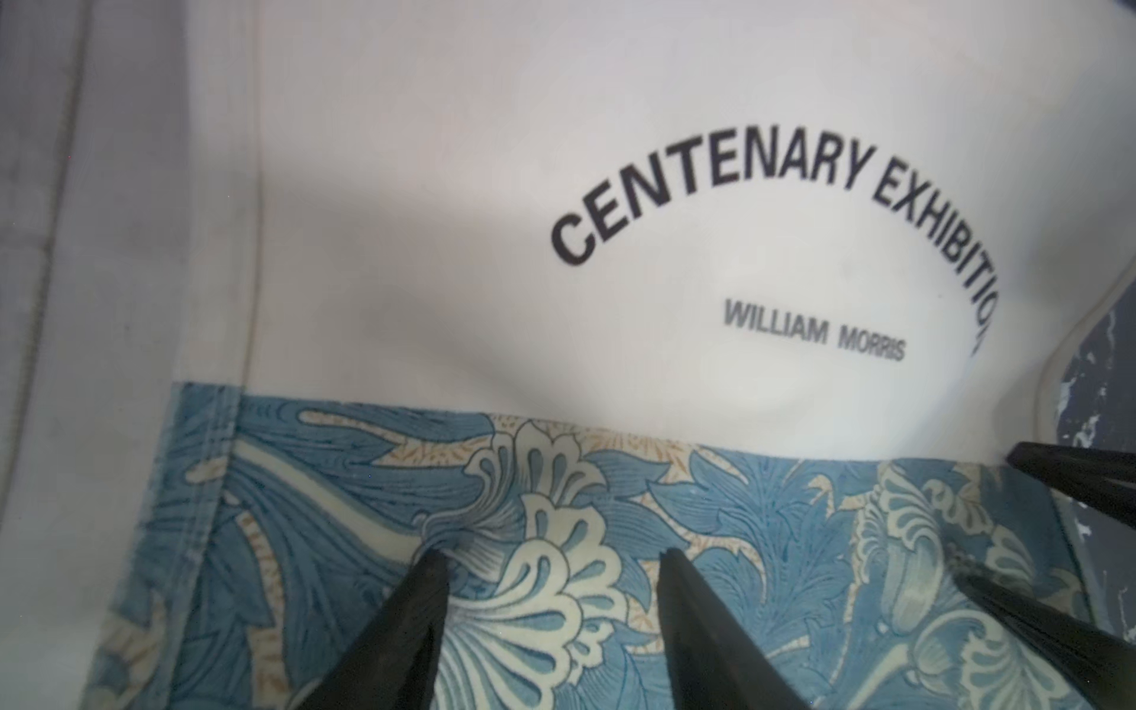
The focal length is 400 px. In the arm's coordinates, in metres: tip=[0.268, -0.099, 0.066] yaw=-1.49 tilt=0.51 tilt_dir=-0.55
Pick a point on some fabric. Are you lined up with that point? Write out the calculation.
Fabric: at (302, 501)
Going straight down, the gripper lands at: (532, 524)
Gap right in the picture ≈ -0.059 m
Gap up in the picture ≈ 0.015 m
Picture right, in the arm's axes = (cos(yaw), sin(yaw)) = (cos(-1.49), sin(-1.49)) = (0.081, -0.997)
Picture up, in the arm's axes = (-sin(yaw), cos(yaw)) = (0.997, 0.081)
Move = gap right * picture right + gap up * picture up = -0.059 * (0.081, -0.997) + 0.015 * (0.997, 0.081) = (0.010, 0.060) m
New position = tip + move = (0.268, -0.099) + (0.010, 0.060) = (0.278, -0.039) m
Length of the move = sqrt(0.010^2 + 0.060^2) = 0.061 m
Lined up (within 0.02 m)? 0.061 >= 0.02, so no
